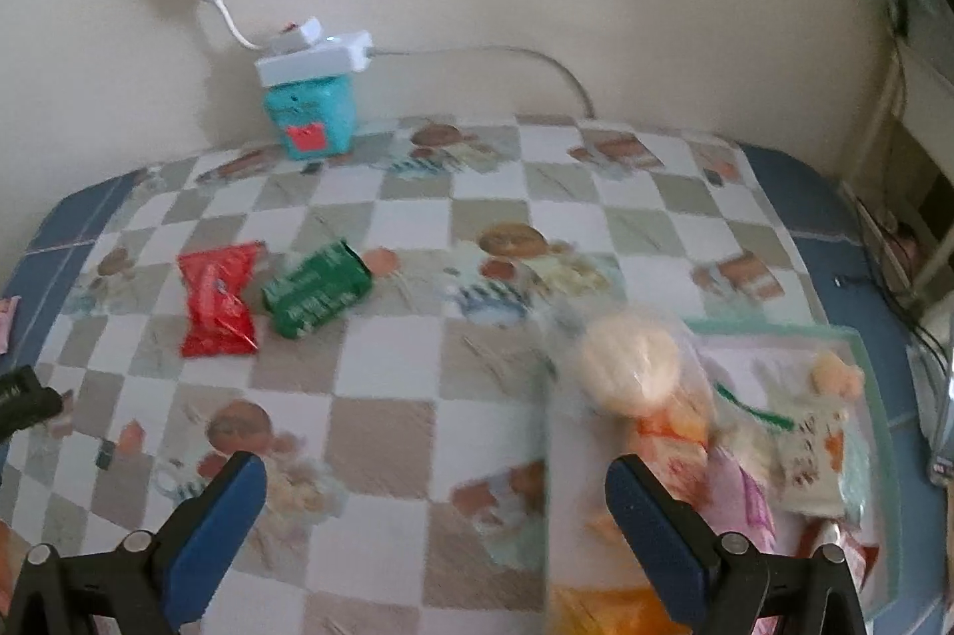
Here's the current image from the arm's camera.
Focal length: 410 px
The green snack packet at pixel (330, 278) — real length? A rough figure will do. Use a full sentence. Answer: The length of the green snack packet at pixel (330, 278) is about 7 cm.
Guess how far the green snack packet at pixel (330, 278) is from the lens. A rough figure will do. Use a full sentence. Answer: From where the picture was taken, the green snack packet at pixel (330, 278) is about 28 cm away.
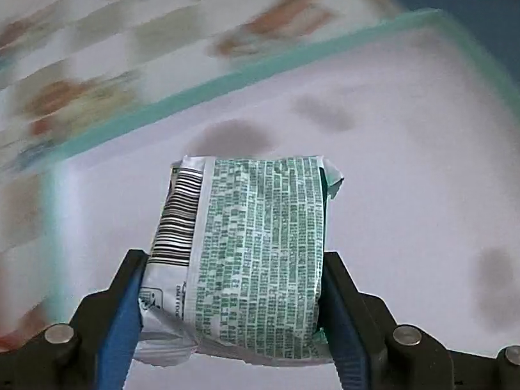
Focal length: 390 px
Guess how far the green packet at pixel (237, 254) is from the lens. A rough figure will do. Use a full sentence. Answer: From where the picture was taken, the green packet at pixel (237, 254) is about 11 cm away.
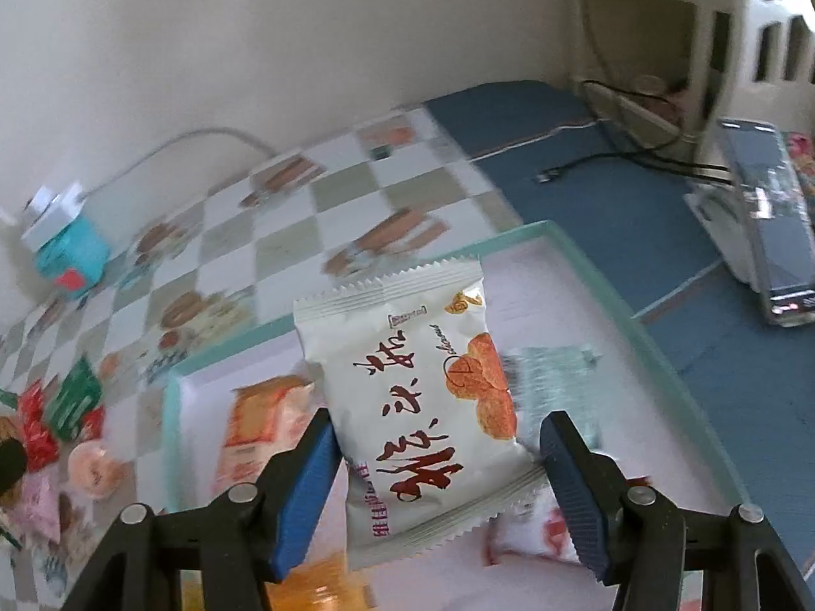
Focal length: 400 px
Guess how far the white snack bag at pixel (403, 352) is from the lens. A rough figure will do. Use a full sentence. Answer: From where the picture was taken, the white snack bag at pixel (403, 352) is about 12 cm away.
